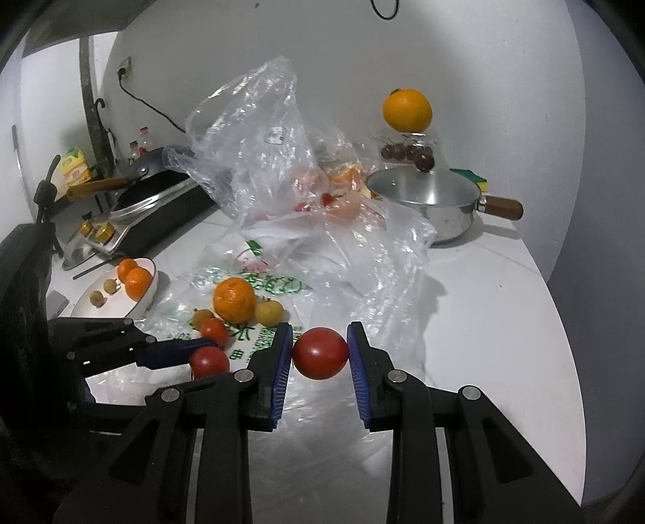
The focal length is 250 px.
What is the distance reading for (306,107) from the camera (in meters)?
0.53

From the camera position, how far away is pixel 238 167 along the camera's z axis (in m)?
0.36

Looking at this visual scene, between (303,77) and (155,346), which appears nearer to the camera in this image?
(155,346)

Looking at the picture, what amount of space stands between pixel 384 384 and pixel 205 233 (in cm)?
43.5

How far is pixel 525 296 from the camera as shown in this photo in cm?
20.2

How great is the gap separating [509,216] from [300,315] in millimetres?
297

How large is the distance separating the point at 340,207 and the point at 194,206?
1.315 feet

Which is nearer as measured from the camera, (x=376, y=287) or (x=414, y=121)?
(x=376, y=287)

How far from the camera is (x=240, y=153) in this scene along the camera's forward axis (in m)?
0.35

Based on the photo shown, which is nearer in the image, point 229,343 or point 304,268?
point 229,343

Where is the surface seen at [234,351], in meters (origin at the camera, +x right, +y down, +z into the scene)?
(-0.077, 0.080, 0.209)

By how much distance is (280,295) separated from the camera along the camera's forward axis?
0.26m

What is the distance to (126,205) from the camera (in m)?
0.41

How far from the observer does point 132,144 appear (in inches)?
26.81

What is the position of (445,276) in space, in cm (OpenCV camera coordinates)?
(14.1, 1.4, 25.2)

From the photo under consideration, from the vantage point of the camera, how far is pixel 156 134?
2.261ft

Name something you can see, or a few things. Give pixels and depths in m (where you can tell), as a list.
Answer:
- white plate [121,310]: 0.262 m
- small tomato [215,331]: 0.204 m
- steel pan [427,202]
- mandarin [235,299]: 0.217 m
- table [484,306]: 0.207 m
- orange [407,110]: 0.359 m

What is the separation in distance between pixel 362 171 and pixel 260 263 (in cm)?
26.1
